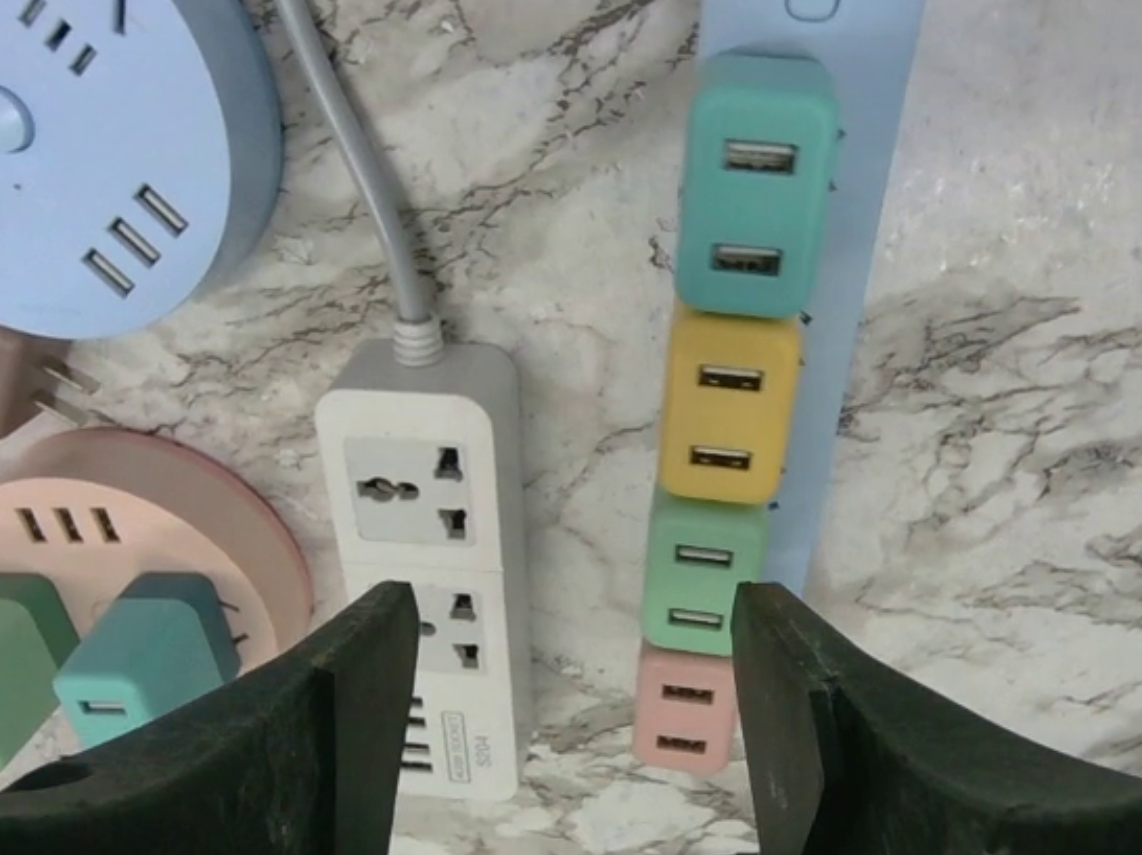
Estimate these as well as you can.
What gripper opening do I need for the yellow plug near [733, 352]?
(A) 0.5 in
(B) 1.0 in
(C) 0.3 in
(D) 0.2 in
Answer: (B) 1.0 in
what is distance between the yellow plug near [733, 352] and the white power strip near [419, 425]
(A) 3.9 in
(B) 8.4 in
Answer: (A) 3.9 in
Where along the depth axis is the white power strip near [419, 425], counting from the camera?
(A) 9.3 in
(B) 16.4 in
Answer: (A) 9.3 in
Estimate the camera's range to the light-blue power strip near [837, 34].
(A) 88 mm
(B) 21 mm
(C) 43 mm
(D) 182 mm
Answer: (D) 182 mm
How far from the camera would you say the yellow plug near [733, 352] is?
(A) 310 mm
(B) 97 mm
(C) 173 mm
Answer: (C) 173 mm
